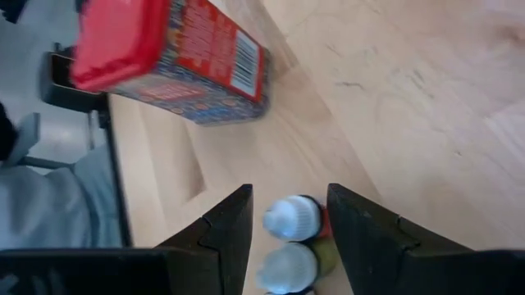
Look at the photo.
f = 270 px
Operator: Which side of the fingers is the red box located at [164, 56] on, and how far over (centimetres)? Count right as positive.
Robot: -4.9
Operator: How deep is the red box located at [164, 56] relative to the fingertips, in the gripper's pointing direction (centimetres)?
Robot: 1.1
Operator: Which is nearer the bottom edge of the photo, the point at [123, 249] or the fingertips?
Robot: the point at [123, 249]
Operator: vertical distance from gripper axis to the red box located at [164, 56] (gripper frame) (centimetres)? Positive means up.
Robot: 5.3
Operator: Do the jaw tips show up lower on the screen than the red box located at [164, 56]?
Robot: yes
